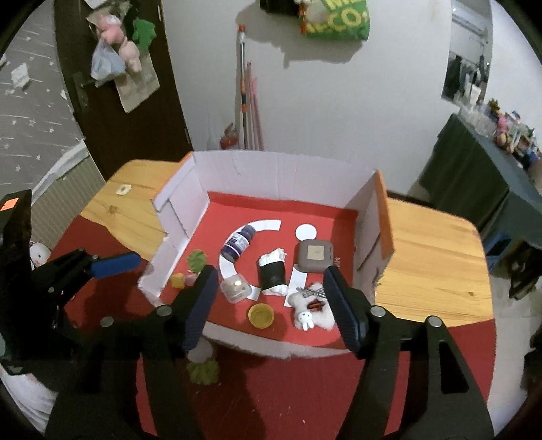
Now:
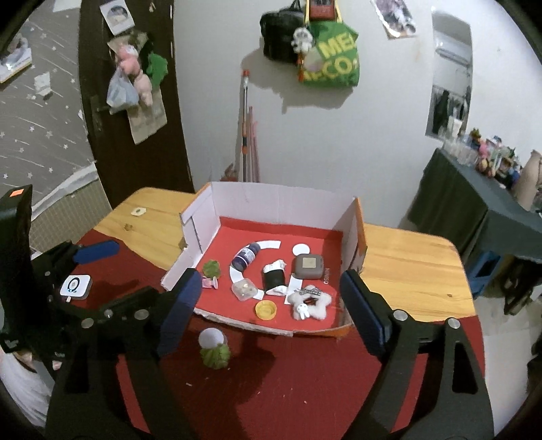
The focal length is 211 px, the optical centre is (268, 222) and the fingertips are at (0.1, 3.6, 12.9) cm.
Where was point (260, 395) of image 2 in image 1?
[254, 413]
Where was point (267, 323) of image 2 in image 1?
[262, 332]
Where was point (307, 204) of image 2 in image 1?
[314, 176]
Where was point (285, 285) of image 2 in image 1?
[285, 284]
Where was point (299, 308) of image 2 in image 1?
[301, 318]
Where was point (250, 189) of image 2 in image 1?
[242, 158]
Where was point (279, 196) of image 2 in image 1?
[277, 166]
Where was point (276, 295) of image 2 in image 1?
[275, 295]
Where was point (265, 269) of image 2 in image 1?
[261, 261]
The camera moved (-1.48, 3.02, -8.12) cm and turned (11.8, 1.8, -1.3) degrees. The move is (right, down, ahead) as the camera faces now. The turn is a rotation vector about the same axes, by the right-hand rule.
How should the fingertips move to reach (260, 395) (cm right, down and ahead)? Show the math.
Same point in image 1: (254, 413)
Lens distortion: too large to triangulate
Estimated depth ≈ 19.5 cm
Right of the camera ≈ -1.0 cm
Down from the camera ≈ 21.5 cm
Offset = (right, down, depth) - fingertips = (-1.0, 21.5, 19.5) - (0.1, 3.6, 12.9) = (-1.1, 17.9, 6.6) cm
Is that point where the fingertips would close? no
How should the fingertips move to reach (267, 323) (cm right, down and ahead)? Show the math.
Same point in image 1: (262, 332)
Lens distortion: significant, but it mostly cancels in the depth
Without the rotation = (262, 332) rotated by (-11.8, -1.8, 1.3) degrees = (251, 395)
Parallax in y = 395 - 323 = 72 px
Pixels from centre = 395 - 222 = 173 px
Depth = (focal length · move down - pixels from centre · move ahead) / parallax = (211 · 3.02 - 173 · (-8.12)) / 72 = (637.22 - (-1404.76)) / 72 = 2041.98 / 72 = 28.4 cm
Right of the camera ≈ -0.2 cm
Down from the camera ≈ 14.9 cm
Offset = (right, down, depth) - fingertips = (-0.2, 14.9, 28.4) - (0.1, 3.6, 12.9) = (-0.3, 11.3, 15.5) cm
Is that point where the fingertips would close? no
